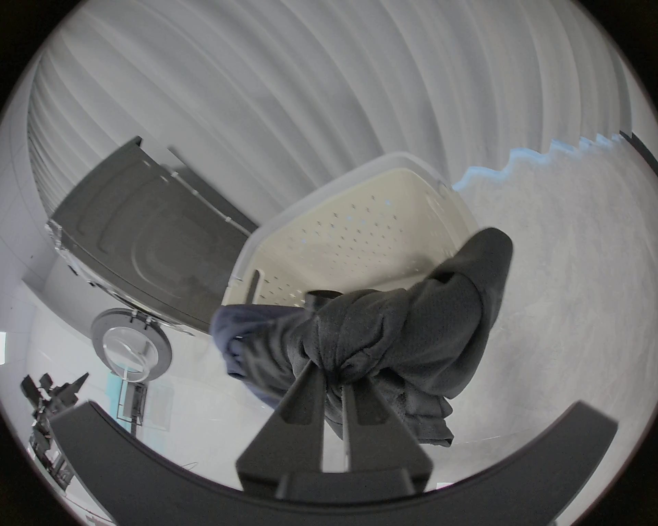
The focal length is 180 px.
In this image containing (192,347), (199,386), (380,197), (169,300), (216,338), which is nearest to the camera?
(216,338)

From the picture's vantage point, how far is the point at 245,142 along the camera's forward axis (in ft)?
1.675

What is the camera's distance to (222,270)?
0.545 meters

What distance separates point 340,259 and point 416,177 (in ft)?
0.883

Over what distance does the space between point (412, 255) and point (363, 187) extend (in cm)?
22.1

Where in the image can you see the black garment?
[398,336]

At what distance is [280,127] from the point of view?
519 millimetres

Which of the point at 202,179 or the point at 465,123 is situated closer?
the point at 465,123

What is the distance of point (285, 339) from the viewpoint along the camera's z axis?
0.189 metres

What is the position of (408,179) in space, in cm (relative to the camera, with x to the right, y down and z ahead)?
(12.3, -13.0, 25.0)

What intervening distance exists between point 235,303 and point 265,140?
567 millimetres

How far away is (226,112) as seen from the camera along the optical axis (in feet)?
1.405

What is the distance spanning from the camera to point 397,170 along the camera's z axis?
25.3cm

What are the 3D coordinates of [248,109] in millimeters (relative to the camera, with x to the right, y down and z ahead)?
(-278, -525, 459)

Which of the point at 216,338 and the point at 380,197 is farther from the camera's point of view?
the point at 380,197

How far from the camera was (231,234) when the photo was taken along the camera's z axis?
609mm

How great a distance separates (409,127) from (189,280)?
0.815 m

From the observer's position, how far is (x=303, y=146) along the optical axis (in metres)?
0.557
